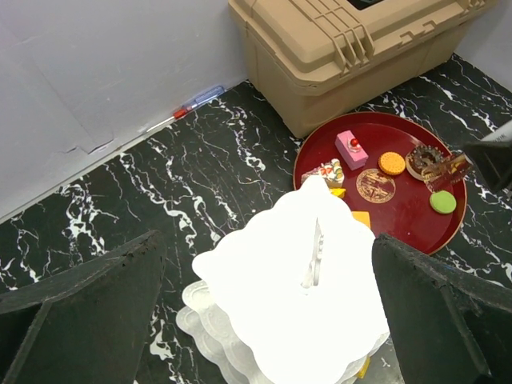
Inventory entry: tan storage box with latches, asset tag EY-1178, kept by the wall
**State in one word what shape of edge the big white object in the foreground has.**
Scalloped

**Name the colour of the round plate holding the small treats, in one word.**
Red

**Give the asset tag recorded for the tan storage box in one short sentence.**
The asset tag is EY-1178.

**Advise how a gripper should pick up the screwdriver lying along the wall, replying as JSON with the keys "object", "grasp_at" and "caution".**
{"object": "screwdriver", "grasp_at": "handle", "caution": "keep the jaws from hitting the wall and point the tip away from people"}

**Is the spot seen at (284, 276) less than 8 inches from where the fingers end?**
Yes

